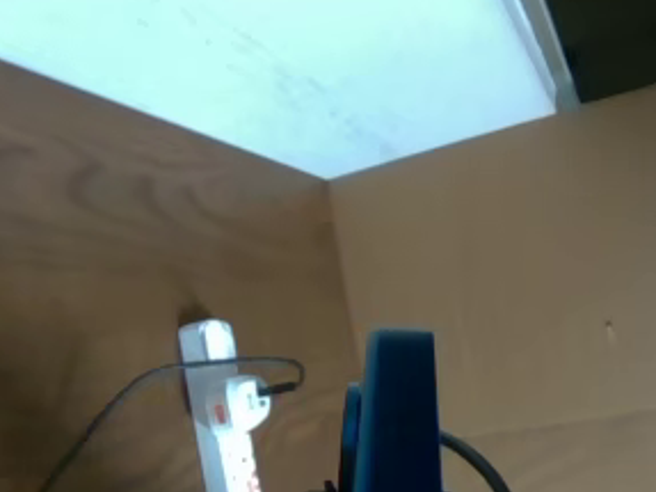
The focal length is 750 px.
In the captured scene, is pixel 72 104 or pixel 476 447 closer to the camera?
pixel 72 104

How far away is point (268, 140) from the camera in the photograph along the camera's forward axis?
0.895m

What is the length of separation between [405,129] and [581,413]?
43.4cm

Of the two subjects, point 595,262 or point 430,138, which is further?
point 430,138

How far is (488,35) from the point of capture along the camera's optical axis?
2.282 ft

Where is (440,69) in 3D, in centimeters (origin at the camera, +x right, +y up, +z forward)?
(11.6, 18.0, 76.2)

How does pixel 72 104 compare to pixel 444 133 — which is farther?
pixel 444 133

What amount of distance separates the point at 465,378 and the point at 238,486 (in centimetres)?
42.5

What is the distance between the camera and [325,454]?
93.7 centimetres

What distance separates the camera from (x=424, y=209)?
105.9 cm

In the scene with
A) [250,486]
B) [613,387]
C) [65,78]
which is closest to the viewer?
[65,78]

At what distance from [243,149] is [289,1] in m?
0.362

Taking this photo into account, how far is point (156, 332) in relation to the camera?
682 mm

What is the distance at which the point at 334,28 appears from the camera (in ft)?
2.058

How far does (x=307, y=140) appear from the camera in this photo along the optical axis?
3.020 ft

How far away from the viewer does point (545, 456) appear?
3.155ft

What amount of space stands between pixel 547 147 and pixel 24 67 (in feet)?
2.145

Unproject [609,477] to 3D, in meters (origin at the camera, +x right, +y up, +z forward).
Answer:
(0.364, -0.299, 0.925)

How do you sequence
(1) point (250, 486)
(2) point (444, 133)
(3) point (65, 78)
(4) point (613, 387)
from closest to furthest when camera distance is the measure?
1. (3) point (65, 78)
2. (1) point (250, 486)
3. (4) point (613, 387)
4. (2) point (444, 133)

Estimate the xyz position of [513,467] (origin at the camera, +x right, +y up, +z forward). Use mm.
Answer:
(251, -300, 980)

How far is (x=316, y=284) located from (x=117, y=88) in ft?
1.413

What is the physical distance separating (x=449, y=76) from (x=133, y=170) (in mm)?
334

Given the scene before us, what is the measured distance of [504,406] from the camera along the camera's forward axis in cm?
99.0
